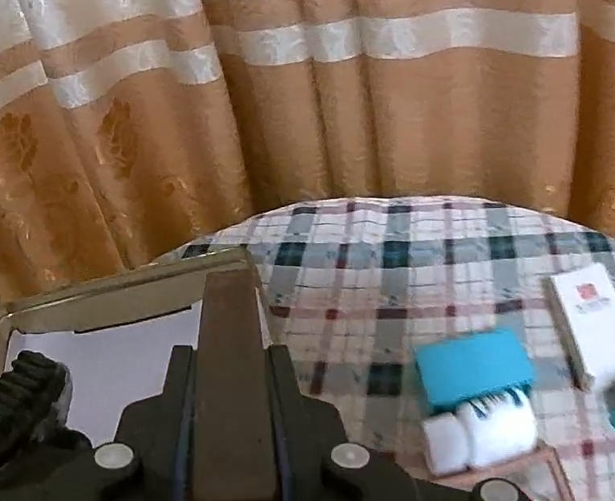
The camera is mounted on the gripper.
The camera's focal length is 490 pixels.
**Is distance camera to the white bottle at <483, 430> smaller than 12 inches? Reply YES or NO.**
YES

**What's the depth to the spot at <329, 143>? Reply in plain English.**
The camera is 18.0 inches from the spot at <329, 143>.

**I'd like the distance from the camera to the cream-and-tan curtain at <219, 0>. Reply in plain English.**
Approximately 15.4 inches.

